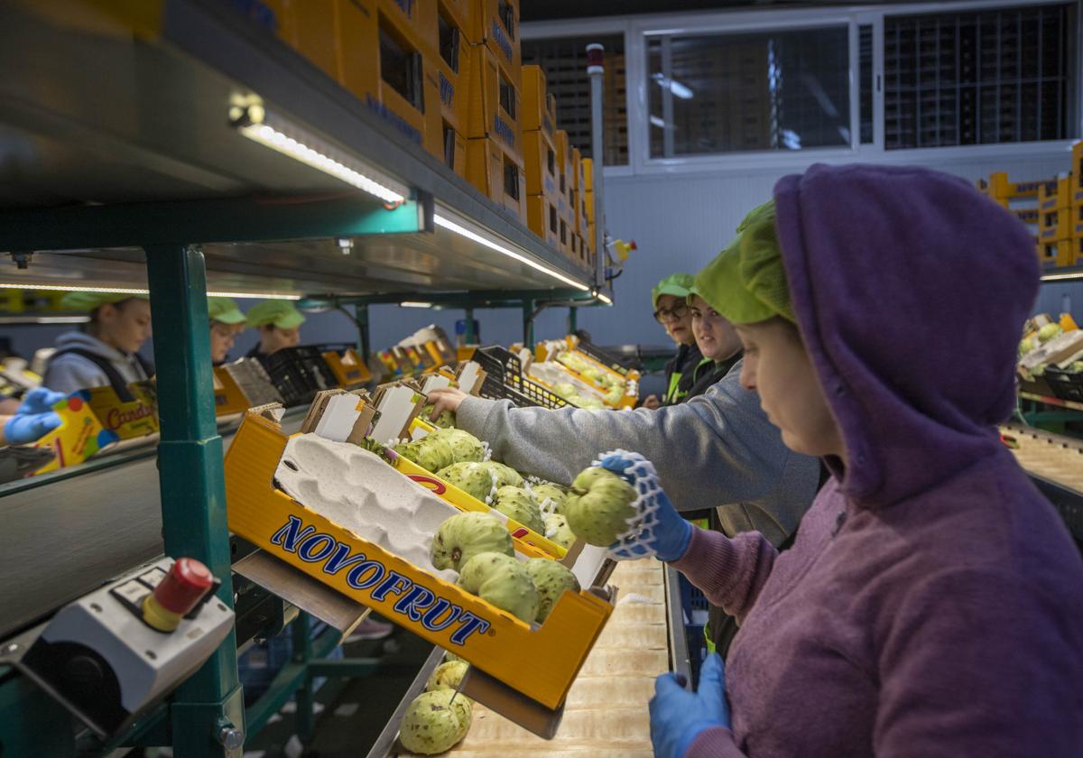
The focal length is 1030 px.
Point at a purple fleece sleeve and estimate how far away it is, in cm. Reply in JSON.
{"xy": [727, 568], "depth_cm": 107.8}
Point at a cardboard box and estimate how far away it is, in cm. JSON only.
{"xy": [413, 583], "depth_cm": 99.4}
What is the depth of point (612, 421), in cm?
152.0
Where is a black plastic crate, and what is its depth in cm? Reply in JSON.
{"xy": [513, 380], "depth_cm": 197.9}
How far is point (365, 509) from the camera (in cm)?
114.0
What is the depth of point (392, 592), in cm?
99.9
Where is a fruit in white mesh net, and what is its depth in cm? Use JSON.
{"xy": [599, 505], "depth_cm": 101.7}
